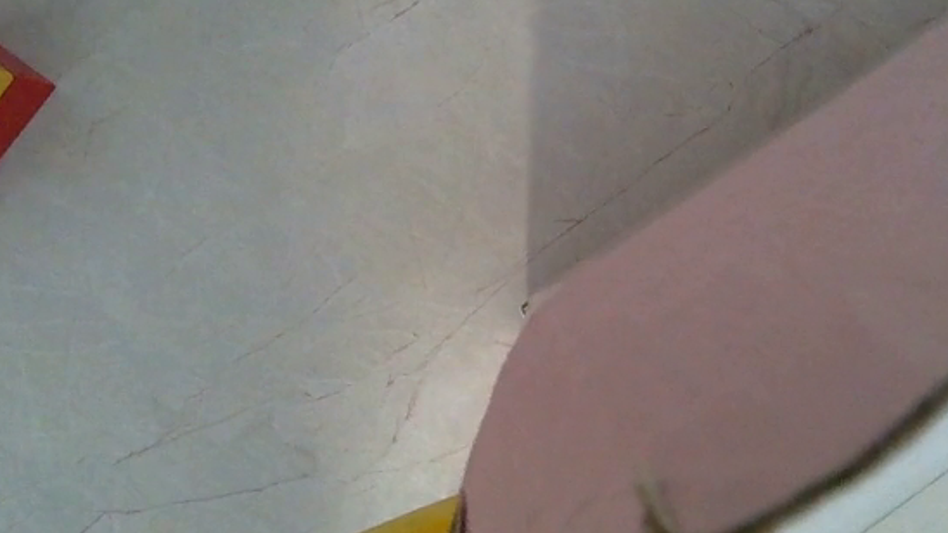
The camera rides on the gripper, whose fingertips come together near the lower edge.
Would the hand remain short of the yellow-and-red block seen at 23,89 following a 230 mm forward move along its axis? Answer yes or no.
no

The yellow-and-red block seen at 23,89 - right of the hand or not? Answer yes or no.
no

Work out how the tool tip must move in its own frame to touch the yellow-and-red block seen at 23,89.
131 mm to the left / 39 mm up / 106 mm forward

